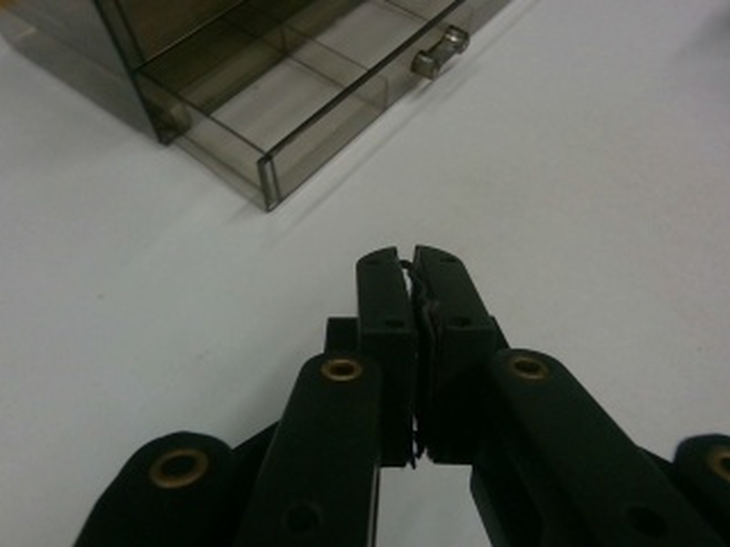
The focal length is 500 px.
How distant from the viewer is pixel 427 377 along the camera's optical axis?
0.081m

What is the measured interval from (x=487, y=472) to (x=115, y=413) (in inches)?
5.25

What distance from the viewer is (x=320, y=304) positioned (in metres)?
0.183

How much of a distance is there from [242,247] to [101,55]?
98 mm

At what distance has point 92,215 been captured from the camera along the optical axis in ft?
0.675

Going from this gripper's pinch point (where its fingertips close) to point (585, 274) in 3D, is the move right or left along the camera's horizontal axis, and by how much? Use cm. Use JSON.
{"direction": "right", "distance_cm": 7.5}

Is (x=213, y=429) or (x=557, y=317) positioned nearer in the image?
(x=213, y=429)

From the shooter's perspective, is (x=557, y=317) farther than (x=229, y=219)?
No

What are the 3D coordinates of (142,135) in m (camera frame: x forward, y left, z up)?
(0.231, 0.105, 0.065)

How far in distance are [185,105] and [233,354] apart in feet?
0.339

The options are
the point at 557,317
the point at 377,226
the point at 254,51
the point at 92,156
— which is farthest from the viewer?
the point at 254,51

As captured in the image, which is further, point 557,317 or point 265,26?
point 265,26

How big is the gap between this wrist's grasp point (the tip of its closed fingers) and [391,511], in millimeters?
72

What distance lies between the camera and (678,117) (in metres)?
0.235

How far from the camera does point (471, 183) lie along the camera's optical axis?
21.4 centimetres

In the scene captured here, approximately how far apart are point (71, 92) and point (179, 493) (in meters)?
0.262

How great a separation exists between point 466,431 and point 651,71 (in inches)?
9.82

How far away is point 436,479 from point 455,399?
0.271ft

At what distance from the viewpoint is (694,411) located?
0.530ft

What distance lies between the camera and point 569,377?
0.072 m

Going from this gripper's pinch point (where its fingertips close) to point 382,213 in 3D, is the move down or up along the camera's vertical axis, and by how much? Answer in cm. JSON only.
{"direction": "up", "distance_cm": 3.2}

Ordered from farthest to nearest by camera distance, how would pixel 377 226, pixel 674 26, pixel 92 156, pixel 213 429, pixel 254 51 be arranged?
pixel 674 26, pixel 254 51, pixel 92 156, pixel 377 226, pixel 213 429

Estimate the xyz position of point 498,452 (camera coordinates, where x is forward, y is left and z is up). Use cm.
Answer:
(7.0, -1.9, -2.6)

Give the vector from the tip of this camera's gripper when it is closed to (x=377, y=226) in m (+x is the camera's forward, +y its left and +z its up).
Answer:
(0.089, 0.004, 0.026)

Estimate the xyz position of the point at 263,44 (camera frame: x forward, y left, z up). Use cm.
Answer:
(24.7, 5.1, 11.5)

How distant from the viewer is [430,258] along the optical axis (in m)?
0.100

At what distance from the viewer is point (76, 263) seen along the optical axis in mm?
192
